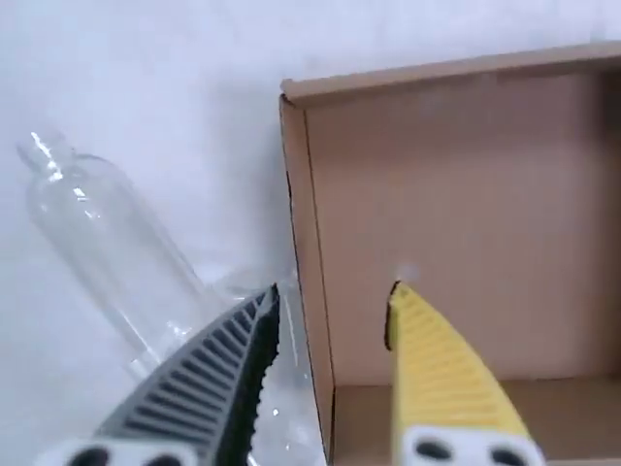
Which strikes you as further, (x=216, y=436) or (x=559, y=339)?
(x=559, y=339)

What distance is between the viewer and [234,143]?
0.634 feet

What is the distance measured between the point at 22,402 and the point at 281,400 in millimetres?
136

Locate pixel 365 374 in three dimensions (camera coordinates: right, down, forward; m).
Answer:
(0.026, 0.069, 0.215)

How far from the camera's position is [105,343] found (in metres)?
0.22

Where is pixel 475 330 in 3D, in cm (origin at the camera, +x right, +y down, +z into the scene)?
(7.7, 4.5, 20.7)

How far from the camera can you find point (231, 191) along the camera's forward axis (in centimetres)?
19.8

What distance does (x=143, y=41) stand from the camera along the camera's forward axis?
0.19 metres

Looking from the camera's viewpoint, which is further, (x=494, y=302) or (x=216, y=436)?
(x=494, y=302)

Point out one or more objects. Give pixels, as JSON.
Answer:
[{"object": "clear capless bottle", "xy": [107, 244]}]

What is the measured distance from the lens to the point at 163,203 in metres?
0.20

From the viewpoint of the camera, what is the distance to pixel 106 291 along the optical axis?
0.689ft

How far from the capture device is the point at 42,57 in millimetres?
190

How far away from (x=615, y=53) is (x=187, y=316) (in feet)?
0.64

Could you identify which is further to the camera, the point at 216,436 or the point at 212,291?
the point at 212,291

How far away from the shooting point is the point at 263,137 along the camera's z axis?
192 millimetres

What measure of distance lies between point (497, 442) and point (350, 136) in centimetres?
13.8

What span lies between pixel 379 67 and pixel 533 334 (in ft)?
0.46
